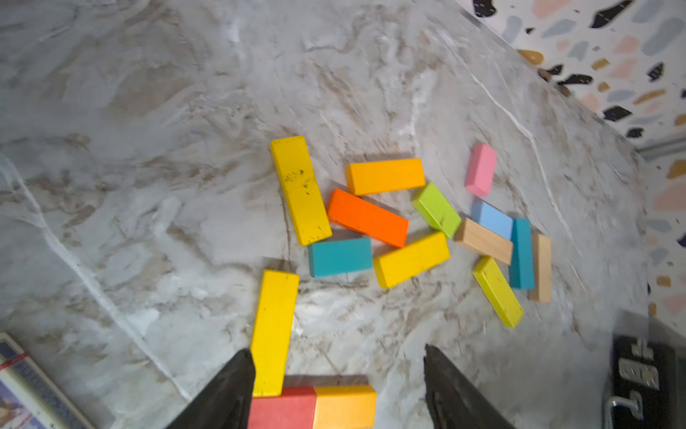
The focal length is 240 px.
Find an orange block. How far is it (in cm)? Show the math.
Position in the image: (353, 213)
Endpoints: (362, 233), (374, 204)
Apparent span = √((374 − 362)² + (233 − 204)²) = 31 px
True span ≈ 3.0 cm
Depth = focal length × true span / apparent span = 240 × 3.0 / 31 = 23.2 cm
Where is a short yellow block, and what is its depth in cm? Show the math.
Position in the image: (487, 273)
Endpoints: (480, 260), (516, 324)
Apparent span = √((516 − 480)² + (324 − 260)²) = 73 px
True span ≈ 9.5 cm
Depth = focal length × true span / apparent span = 240 × 9.5 / 73 = 31.2 cm
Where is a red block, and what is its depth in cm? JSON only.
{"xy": [287, 412], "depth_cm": 19.5}
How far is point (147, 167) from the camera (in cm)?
18.7
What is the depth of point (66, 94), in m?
0.173
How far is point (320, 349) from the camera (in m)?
0.226
